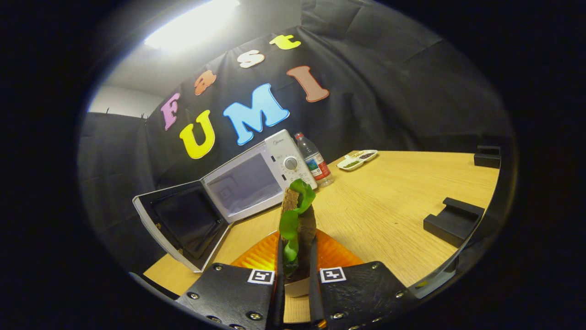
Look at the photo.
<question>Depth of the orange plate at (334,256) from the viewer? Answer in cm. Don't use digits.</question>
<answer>nine centimetres</answer>
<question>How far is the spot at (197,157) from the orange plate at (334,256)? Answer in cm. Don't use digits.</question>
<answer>one hundred centimetres</answer>
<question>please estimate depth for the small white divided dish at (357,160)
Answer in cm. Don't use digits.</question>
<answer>fifty-three centimetres</answer>
